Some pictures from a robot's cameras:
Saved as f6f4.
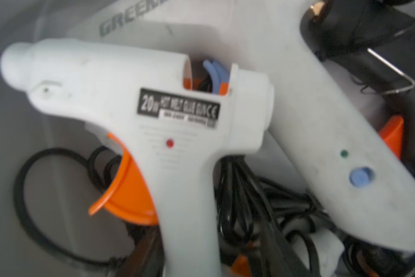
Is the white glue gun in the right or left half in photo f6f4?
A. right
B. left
B
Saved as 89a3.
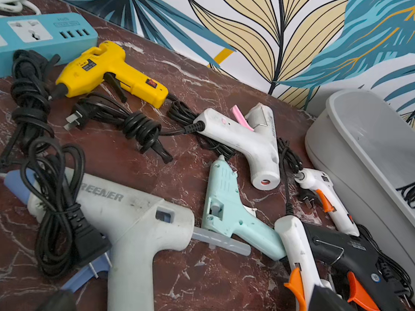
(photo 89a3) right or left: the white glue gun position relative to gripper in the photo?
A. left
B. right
B
